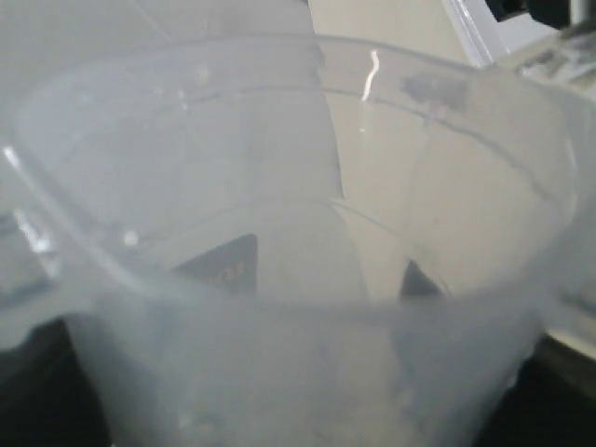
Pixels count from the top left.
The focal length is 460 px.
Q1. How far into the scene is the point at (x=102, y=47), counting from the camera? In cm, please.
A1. Roughly 54.2 cm from the viewpoint.

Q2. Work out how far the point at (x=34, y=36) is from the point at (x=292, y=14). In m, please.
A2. About 0.317 m.

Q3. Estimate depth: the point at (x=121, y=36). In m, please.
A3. Somewhere near 0.557 m.

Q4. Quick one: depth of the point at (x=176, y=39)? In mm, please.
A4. Looks like 569 mm.

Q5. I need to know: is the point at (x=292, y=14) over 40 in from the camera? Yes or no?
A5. No.

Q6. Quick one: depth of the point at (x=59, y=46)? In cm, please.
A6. 53.2 cm.

